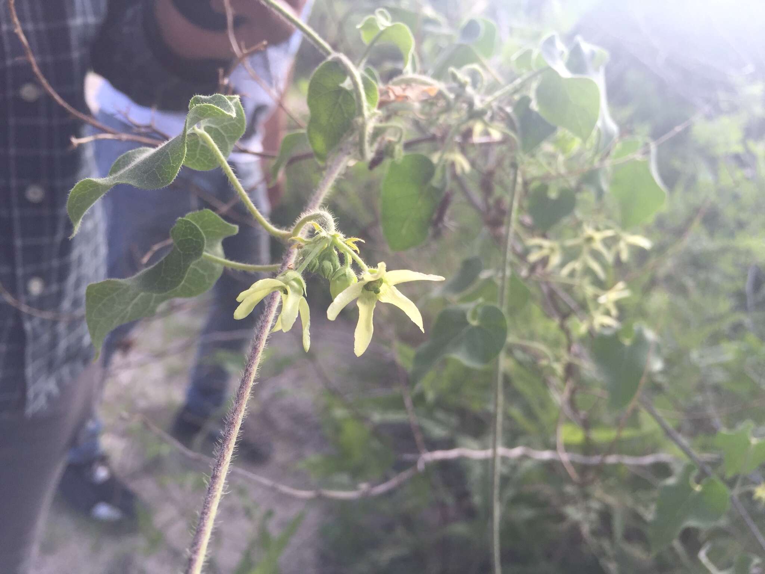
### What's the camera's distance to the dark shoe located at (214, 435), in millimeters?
1998

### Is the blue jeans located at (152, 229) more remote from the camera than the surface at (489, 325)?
yes

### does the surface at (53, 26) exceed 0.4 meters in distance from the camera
yes

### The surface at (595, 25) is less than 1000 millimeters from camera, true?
no

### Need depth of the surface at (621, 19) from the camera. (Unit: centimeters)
206.4

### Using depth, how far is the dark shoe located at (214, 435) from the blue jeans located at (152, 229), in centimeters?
74.0

